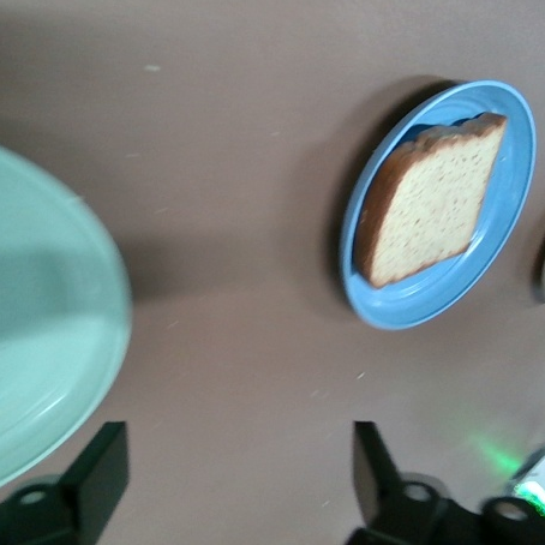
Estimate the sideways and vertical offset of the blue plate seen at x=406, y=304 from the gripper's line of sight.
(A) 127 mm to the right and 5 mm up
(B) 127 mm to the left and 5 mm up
A
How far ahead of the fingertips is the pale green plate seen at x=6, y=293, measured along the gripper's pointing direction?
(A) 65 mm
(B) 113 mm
A
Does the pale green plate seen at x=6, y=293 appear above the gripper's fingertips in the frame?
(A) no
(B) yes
B
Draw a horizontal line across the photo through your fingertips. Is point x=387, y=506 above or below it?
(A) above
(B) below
B
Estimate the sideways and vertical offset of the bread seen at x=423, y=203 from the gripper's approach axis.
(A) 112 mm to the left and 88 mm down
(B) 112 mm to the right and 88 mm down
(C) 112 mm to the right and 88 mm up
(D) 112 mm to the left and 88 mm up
C
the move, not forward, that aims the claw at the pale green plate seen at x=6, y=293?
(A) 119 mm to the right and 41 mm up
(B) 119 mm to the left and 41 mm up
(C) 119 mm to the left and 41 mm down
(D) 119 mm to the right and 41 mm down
B
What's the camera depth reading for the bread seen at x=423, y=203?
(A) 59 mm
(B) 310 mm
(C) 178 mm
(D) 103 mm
B
